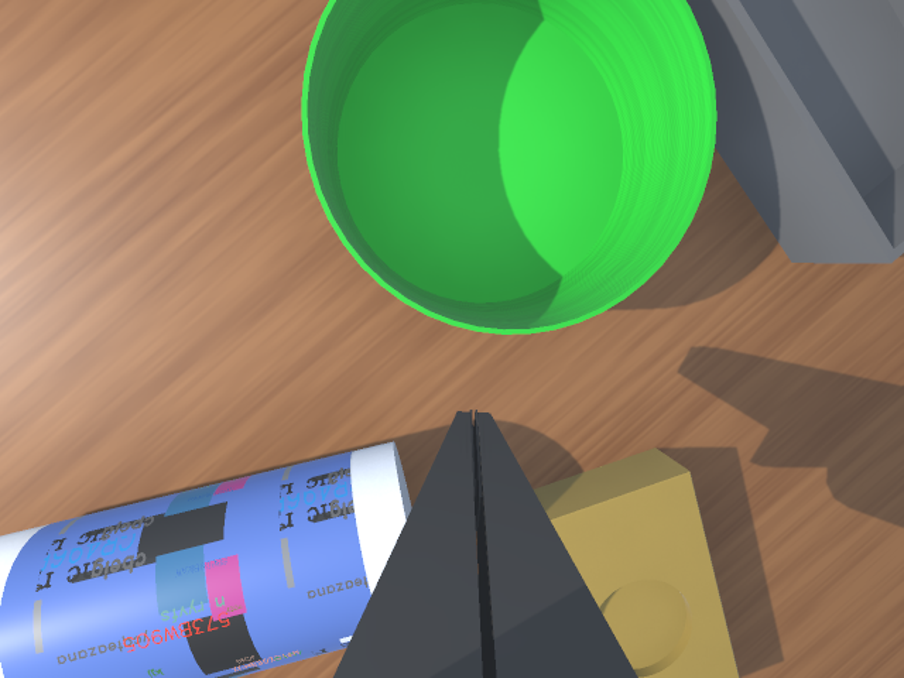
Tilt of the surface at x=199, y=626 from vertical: 85°
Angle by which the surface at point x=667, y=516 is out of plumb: 90°
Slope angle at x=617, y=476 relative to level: 90°
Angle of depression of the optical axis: 79°
